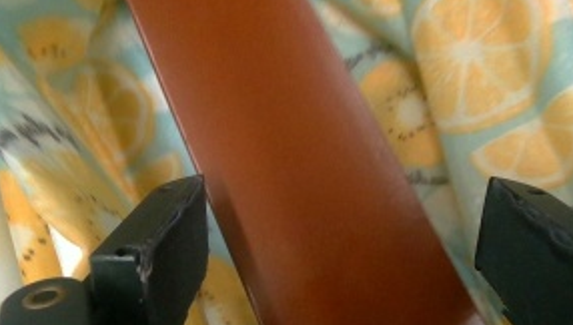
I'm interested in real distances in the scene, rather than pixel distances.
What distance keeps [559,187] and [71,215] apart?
0.363ft

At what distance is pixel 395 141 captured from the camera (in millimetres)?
170

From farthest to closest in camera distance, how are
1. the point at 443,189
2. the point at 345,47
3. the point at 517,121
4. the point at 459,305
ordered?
the point at 345,47, the point at 443,189, the point at 517,121, the point at 459,305

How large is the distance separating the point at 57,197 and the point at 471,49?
11.5 cm

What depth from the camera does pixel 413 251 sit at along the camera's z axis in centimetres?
9.2

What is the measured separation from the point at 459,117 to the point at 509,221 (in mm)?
53

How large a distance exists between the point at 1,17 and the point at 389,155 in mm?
121

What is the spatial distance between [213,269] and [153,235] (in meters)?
0.085

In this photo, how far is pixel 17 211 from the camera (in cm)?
13.6

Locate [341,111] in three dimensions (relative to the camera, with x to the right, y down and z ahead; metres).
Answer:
(0.013, -0.012, 0.100)

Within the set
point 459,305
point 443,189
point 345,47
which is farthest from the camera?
point 345,47

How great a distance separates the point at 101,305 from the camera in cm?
6.6

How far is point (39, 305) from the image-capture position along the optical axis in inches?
2.41

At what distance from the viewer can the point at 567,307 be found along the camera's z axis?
6.5 cm

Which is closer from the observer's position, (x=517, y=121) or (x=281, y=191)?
(x=281, y=191)

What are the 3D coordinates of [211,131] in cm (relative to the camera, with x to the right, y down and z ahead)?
(-1.7, -0.7, 9.8)

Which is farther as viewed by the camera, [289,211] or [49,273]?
[49,273]

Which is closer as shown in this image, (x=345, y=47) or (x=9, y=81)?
(x=9, y=81)

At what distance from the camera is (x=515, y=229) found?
7.9 cm

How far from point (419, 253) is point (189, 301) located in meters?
0.048

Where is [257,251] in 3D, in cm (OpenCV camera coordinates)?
(-0.6, 1.9, 9.2)

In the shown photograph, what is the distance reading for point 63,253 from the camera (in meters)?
0.129

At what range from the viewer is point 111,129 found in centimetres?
16.8
